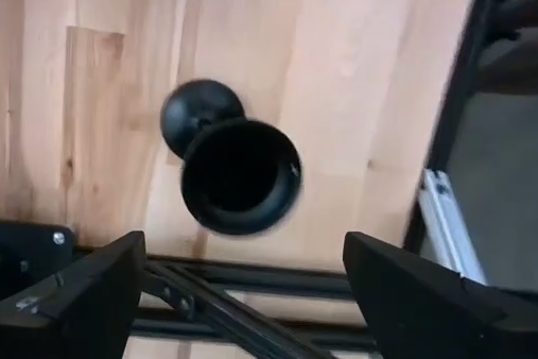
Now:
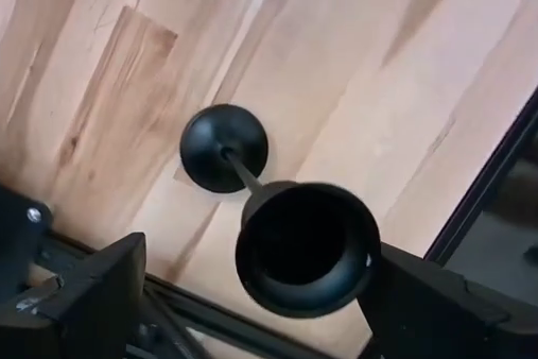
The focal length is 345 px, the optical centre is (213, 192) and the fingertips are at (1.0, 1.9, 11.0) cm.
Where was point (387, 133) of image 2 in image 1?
[351, 51]
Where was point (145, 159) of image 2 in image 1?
[137, 157]
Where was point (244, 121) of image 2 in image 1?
[212, 90]
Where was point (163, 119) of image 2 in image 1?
[139, 114]
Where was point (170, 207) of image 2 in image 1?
[174, 192]
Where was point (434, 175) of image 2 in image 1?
[411, 75]
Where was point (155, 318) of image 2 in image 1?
[192, 291]
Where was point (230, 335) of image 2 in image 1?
[270, 286]
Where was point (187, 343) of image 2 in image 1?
[229, 305]
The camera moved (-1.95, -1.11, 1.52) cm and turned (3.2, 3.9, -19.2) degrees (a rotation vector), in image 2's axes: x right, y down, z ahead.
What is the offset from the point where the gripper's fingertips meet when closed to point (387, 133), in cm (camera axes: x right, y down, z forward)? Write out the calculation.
In image 1: (351, 51)
Lens distortion: small
Without the rotation = (351, 51) rotated by (-3.2, -3.9, 19.2) degrees = (356, 123)
Shift in x = 356 - 387 = -31 px
Pixels from centre = 356 - 213 = 143 px
Depth = (focal length * move right - pixels from centre * move ahead) / shift = (345 * (-1.95) - 143 * 1.52) / (-31) = (-672.75 - 217.36) / (-31) = -890.11 / (-31) = 28.7 cm
Right of the camera = (x - centre x) * depth / focal length = (387 - 213) * 28.7 / 345 = 14.5 cm
Down from the camera = (y - centre y) * depth / focal length = (133 - 192) * 28.7 / 345 = -4.9 cm
Offset = (right, down, depth) - fingertips = (14.5, -4.9, 28.7) - (1.0, 1.9, 11.0) = (13.5, -6.8, 17.7) cm
Between the fingers? no
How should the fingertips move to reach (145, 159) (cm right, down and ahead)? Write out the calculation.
In image 1: (137, 157)
Lens distortion: small
Without the rotation = (137, 157) rotated by (-3.2, -3.9, 19.2) degrees = (126, 148)
Shift in x = 126 - 145 = -19 px
Pixels from centre = 126 - 213 = -87 px
Depth = (focal length * move right - pixels from centre * move ahead) / shift = (345 * (-1.95) - (-87) * 1.52) / (-19) = (-672.75 - (-132.24)) / (-19) = -540.51 / (-19) = 28.4 cm
Right of the camera = (x - centre x) * depth / focal length = (145 - 213) * 28.4 / 345 = -5.6 cm
Down from the camera = (y - centre y) * depth / focal length = (159 - 192) * 28.4 / 345 = -2.7 cm
Offset = (right, down, depth) - fingertips = (-5.6, -2.7, 28.4) - (1.0, 1.9, 11.0) = (-6.6, -4.6, 17.4) cm
Between the fingers? no
